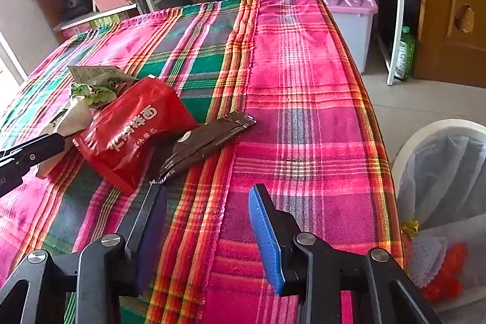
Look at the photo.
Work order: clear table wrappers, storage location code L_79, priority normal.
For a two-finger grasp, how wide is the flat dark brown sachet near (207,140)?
0.9 in
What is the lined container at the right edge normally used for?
Holding rubbish
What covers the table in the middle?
A plaid tablecloth
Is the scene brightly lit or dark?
The scene is brightly lit.
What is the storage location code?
The storage location code is L_79.
